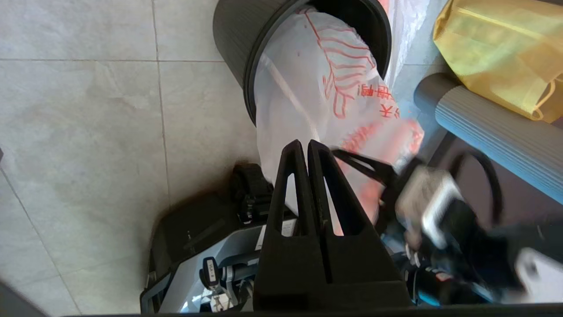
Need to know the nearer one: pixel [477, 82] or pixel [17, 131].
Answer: That would be pixel [17, 131].
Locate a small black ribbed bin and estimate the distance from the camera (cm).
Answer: [232, 35], 46.4 cm
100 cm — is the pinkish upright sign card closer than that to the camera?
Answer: No pinkish upright sign card in view, so I can't say.
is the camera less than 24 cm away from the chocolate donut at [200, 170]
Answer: No chocolate donut in view, so I can't say.
